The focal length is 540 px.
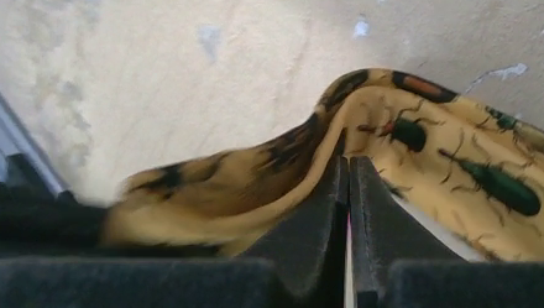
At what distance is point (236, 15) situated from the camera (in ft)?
0.723

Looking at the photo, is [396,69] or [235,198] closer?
[235,198]

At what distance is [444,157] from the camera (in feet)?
0.504

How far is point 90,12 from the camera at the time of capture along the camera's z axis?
0.312 meters

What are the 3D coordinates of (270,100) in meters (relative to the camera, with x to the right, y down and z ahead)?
(0.000, -0.022, 0.218)

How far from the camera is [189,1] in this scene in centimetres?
24.1

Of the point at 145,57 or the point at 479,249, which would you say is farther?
the point at 145,57

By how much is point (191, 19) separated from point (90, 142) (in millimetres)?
144

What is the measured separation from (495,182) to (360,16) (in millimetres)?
70

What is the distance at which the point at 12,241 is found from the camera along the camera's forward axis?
95 mm

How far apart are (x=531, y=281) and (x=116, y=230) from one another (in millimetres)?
83

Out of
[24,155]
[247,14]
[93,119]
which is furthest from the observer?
[24,155]

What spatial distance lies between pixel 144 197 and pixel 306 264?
40 millimetres

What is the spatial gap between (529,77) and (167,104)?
18.5 cm

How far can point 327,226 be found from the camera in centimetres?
9.4

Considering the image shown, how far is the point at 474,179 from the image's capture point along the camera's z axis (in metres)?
0.148

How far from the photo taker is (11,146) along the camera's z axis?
452 mm

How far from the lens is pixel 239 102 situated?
23.3 cm

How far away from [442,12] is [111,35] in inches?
8.01

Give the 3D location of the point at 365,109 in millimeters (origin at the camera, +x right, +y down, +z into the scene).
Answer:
(29, -14, 162)

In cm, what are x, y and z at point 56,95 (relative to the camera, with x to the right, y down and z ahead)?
(-14.1, -3.9, 37.8)

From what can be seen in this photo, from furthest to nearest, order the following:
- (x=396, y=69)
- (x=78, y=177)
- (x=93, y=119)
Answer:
(x=78, y=177)
(x=93, y=119)
(x=396, y=69)

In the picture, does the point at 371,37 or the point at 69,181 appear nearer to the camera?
the point at 371,37
